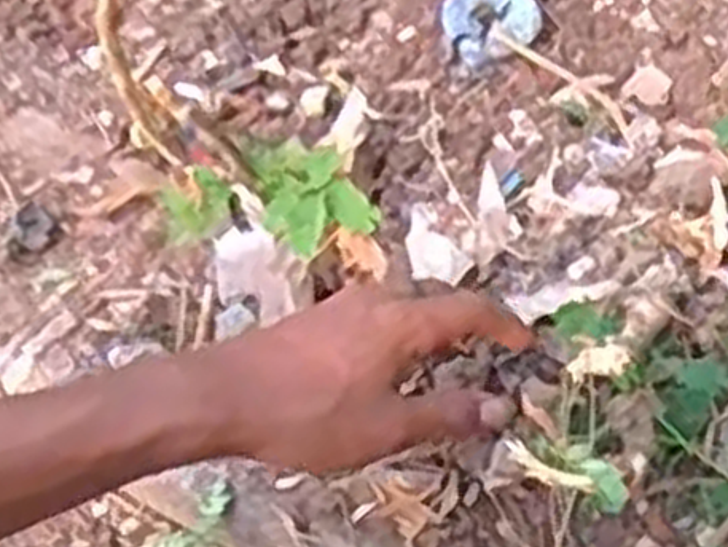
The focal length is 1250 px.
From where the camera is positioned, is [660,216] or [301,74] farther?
[301,74]

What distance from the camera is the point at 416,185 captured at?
666mm

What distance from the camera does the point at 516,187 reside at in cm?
65.0

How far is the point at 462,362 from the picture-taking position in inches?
24.11

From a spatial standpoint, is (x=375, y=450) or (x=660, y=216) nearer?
(x=375, y=450)

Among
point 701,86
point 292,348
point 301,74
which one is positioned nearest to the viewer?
point 292,348

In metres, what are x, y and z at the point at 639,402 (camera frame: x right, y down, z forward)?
(0.118, 0.055, 0.528)

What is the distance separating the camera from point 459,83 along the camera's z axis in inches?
28.98

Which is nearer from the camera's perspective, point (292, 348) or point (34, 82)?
point (292, 348)

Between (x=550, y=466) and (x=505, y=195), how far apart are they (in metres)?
0.20

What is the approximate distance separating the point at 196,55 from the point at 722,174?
0.33m

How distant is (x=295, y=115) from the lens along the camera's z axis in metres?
0.74

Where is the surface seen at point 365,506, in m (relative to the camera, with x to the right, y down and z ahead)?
(0.001, 0.112, 0.609)

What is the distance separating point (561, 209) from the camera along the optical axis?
648mm

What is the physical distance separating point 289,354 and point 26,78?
0.42 meters

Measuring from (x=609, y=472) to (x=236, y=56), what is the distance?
39.8cm

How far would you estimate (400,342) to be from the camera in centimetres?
49.7

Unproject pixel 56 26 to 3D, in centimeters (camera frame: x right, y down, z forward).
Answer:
(-19.6, -16.0, 86.6)

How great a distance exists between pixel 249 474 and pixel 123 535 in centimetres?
13.4

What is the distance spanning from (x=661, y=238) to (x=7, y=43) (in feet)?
1.51

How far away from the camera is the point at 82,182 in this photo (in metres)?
0.75

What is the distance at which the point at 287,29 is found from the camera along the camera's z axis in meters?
0.79

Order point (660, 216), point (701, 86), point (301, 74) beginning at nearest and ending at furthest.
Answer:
point (660, 216) → point (701, 86) → point (301, 74)
